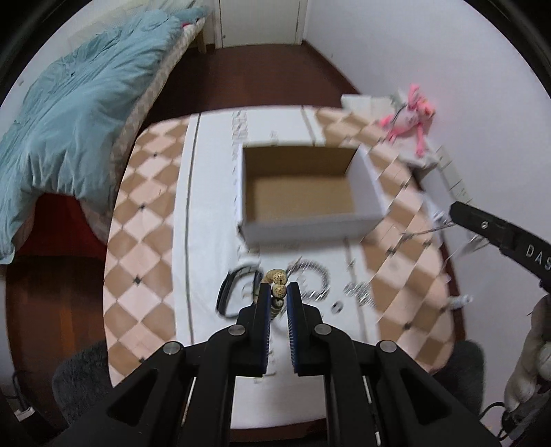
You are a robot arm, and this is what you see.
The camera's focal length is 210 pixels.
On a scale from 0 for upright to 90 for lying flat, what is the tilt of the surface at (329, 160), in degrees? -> 2 deg
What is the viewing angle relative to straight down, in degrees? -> 25 deg
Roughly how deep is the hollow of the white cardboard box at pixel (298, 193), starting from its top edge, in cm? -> 7 cm
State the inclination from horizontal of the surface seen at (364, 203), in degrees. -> 89 deg
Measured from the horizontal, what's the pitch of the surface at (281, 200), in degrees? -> 0 deg
